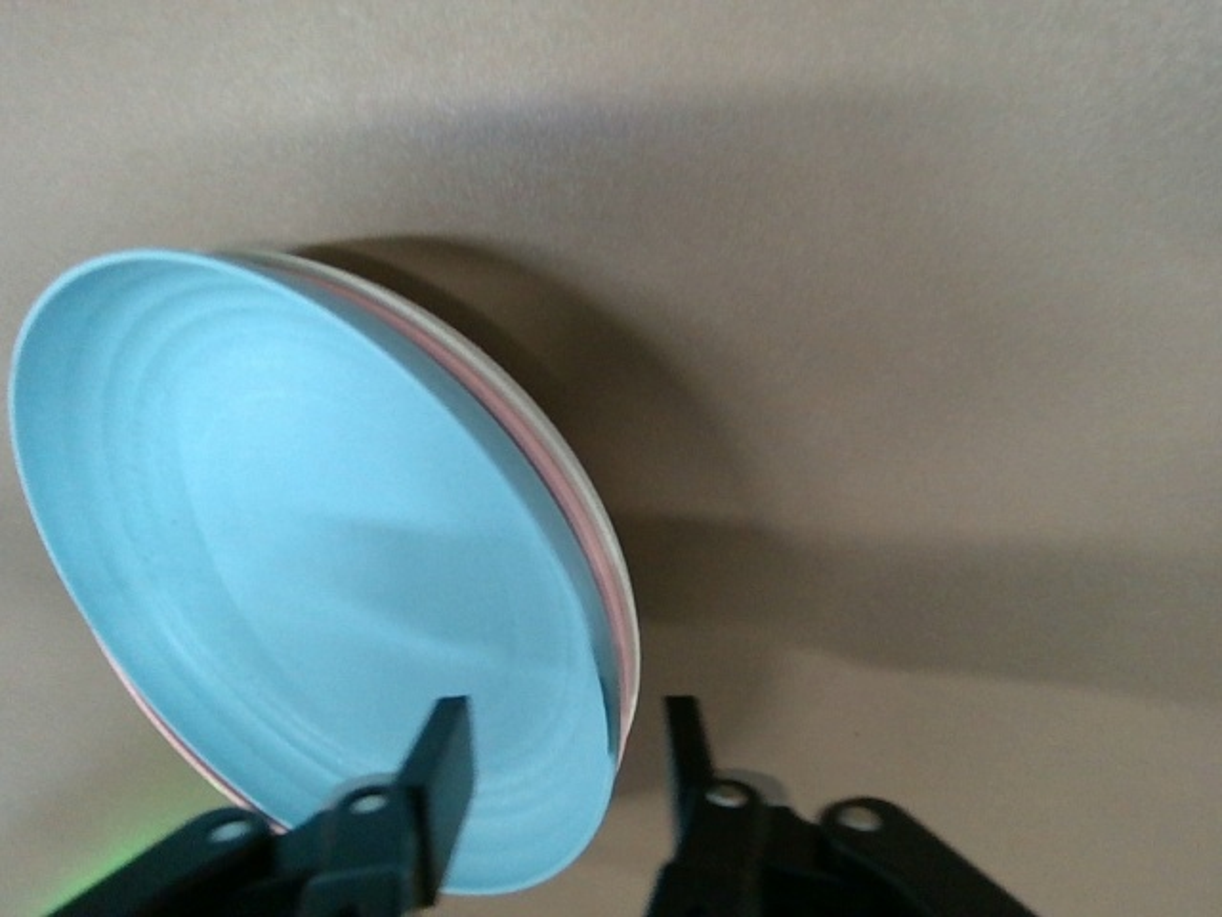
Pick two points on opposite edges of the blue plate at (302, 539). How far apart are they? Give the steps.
Real size ≈ 17.9 cm
Opposite edges: (48, 291), (590, 834)
Size in pixels = √((590 - 48)² + (834 - 291)²) = 767 px
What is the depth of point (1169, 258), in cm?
13.3
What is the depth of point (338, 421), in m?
0.19
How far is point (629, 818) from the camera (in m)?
0.23
